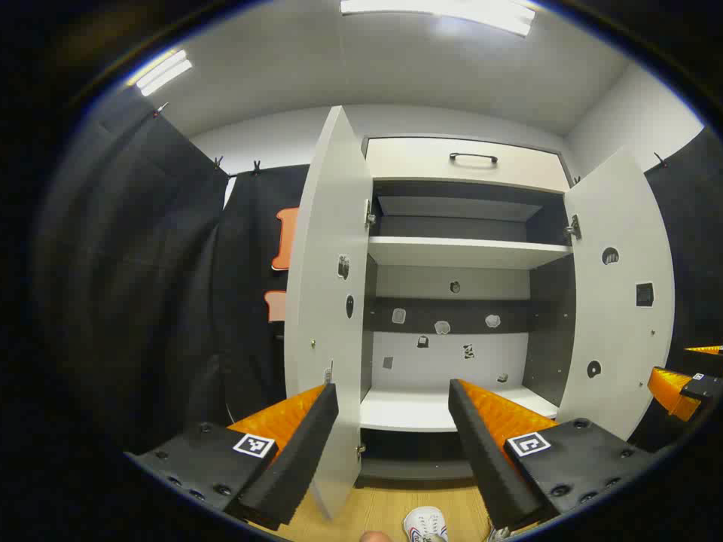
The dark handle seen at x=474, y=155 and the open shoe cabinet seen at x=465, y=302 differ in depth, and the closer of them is the dark handle.
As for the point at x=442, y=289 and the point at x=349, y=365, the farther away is the point at x=442, y=289.
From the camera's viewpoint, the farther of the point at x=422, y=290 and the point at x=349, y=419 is the point at x=422, y=290.
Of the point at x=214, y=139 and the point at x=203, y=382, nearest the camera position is the point at x=203, y=382.
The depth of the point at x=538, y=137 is 1453 millimeters.
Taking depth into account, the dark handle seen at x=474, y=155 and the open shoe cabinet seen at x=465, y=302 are 454 millimeters apart.
